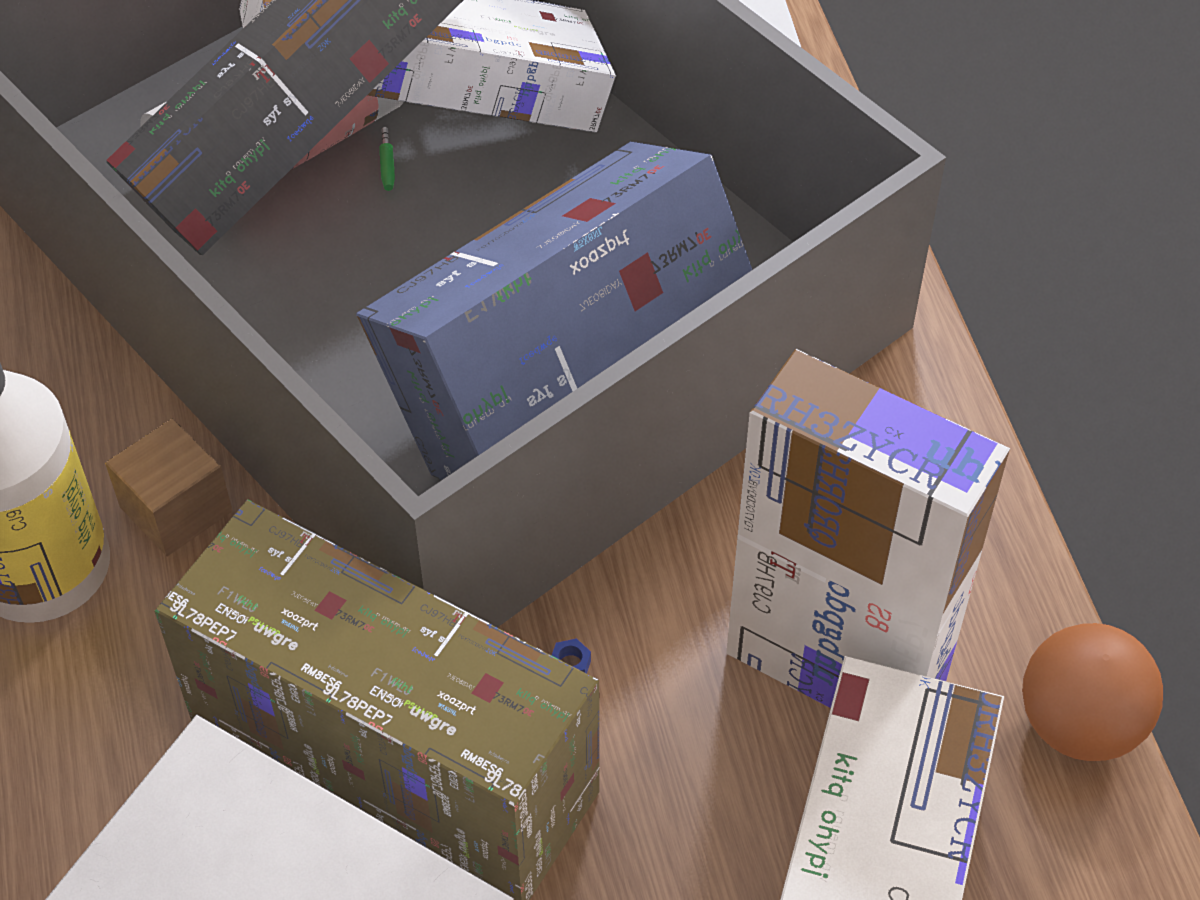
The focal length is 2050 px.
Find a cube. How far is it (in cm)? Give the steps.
Pixel: (169, 486)
Opposite edges: (138, 440), (201, 531)
Apparent size = √((201 - 138)² + (531 - 440)²) = 111 px
Physical size ≈ 5.0 cm
Distance = focal length · physical size / apparent size = 2050 · 5.0 / 111 = 92.3 cm
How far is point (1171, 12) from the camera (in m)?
2.374
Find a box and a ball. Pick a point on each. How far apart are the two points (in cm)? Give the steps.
Box: pixel (855, 530), depth ≈ 78.1 cm
Ball: pixel (1092, 692), depth ≈ 83.5 cm
Gap in the image plane ≈ 12.4 cm
Depth gap = 83.5 - 78.1 = 5.4 cm
Straight-line distance = √(gap in the image plane² + depth gap²) = √(12.4² + 5.4²) = 13.5 cm
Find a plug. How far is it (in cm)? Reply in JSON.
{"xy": [387, 161], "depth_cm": 106.8}
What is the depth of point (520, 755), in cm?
76.9
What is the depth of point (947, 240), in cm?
216.7
